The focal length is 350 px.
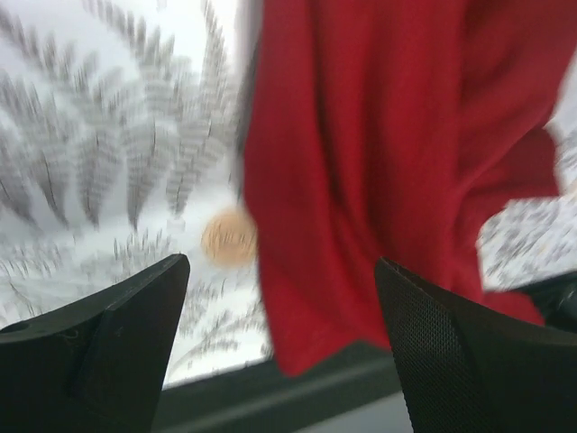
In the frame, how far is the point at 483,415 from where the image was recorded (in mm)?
70

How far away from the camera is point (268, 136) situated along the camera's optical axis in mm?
170

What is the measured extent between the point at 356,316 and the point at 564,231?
0.268 m

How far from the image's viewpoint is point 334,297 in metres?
0.210

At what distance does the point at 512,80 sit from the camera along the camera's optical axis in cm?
19.8

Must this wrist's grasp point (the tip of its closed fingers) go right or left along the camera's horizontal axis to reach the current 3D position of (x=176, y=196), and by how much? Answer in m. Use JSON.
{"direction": "left", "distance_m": 0.051}

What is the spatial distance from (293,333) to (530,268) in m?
0.271

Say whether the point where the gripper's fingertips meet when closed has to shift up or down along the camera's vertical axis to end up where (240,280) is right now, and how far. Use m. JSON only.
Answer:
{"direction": "down", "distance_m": 0.020}

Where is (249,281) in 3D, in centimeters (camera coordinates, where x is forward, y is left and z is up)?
(22.5, 2.0, -3.9)

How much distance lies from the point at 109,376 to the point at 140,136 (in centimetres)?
10.6

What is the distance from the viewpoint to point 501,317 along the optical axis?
0.271 feet

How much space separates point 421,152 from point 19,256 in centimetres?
19.8

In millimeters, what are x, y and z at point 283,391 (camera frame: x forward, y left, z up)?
(302, -2, -148)

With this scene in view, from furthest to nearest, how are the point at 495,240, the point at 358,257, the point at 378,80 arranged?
1. the point at 495,240
2. the point at 358,257
3. the point at 378,80

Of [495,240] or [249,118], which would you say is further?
[495,240]

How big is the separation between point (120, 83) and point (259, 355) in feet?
0.676

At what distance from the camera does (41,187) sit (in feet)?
0.500

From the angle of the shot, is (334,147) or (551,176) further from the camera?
(551,176)

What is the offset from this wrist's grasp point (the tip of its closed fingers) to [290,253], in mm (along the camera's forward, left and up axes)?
(56, -7, -2)

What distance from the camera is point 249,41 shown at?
0.505 ft

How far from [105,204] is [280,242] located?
0.304ft

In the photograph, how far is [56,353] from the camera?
0.065 metres

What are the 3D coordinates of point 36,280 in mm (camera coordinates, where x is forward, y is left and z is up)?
(173, 121, -30)

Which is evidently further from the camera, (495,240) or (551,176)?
(495,240)

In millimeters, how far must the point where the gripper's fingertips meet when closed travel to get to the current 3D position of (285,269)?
70

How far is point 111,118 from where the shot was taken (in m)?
0.149

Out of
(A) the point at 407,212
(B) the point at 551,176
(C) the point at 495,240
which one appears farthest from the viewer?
(C) the point at 495,240
